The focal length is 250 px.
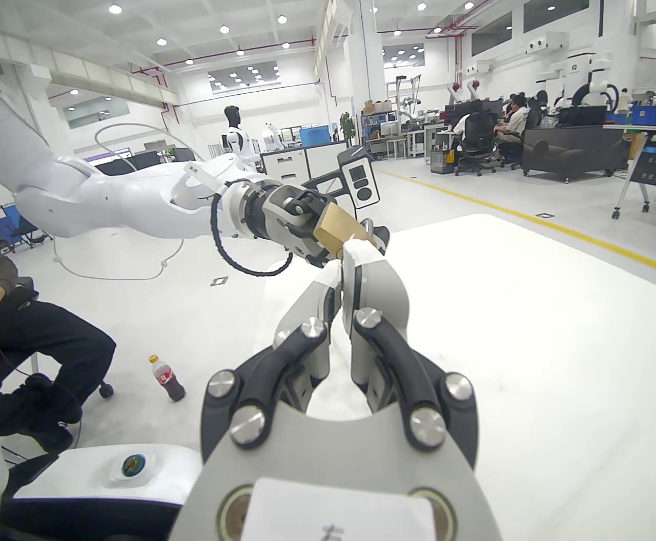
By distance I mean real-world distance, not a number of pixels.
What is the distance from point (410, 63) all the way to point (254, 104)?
12.969 ft

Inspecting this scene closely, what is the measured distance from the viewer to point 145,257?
2838 mm

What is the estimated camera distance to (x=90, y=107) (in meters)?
4.828

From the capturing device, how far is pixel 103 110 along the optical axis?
16.254 ft

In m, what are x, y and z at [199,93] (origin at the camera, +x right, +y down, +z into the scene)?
(-3.253, -4.017, 5.731)

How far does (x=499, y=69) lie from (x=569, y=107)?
12.889 feet

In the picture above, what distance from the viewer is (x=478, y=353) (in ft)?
0.938

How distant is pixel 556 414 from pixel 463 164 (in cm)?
453.3

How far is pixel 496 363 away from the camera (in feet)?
0.883

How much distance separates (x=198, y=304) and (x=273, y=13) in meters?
5.944

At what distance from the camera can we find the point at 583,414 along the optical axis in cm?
20.1

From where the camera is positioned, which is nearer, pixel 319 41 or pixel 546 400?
pixel 546 400

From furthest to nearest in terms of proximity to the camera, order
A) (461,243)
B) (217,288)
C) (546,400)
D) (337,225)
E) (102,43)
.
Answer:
(102,43)
(217,288)
(461,243)
(546,400)
(337,225)

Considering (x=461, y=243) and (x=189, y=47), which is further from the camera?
(x=189, y=47)

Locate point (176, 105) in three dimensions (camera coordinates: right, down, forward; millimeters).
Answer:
(-3853, -3747, 5750)

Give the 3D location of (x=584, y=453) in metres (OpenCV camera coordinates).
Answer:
(0.208, 0.163, 0.175)

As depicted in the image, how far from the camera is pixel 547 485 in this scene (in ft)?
0.540

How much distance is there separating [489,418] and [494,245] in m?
0.383

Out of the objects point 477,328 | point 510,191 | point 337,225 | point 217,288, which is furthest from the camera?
point 510,191

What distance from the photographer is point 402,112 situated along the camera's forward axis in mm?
5768

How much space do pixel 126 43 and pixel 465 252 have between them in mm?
6963

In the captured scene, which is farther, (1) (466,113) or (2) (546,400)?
(1) (466,113)

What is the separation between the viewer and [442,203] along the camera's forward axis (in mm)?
2864
